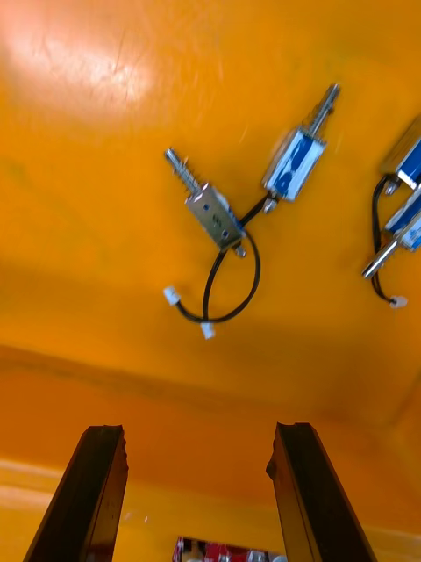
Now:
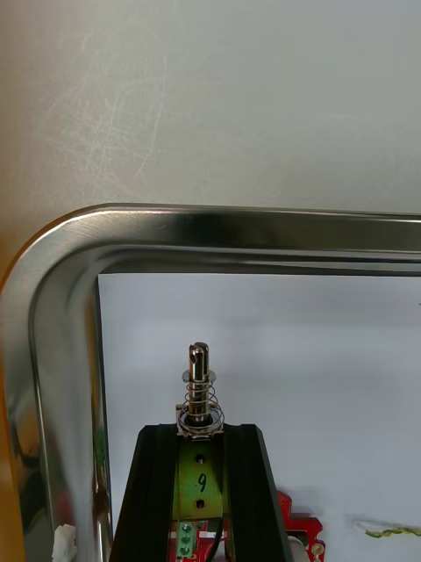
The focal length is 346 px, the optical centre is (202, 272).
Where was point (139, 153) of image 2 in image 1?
out of view
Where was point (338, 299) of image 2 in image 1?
out of view
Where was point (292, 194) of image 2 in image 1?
out of view
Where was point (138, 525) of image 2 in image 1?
on the gripper
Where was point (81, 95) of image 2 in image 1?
out of view
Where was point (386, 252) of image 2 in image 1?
out of view
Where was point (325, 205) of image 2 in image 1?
out of view
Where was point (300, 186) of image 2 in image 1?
out of view
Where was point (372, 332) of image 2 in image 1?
out of view
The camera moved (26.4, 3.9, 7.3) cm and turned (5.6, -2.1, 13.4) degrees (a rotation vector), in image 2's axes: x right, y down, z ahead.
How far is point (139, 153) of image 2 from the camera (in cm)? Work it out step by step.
Same point in image 1: out of view, so can't triangulate
Estimated depth ≈ 12.0 cm
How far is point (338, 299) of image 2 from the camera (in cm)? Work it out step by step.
Same point in image 1: out of view, so can't triangulate
Estimated depth ≈ 13.6 cm
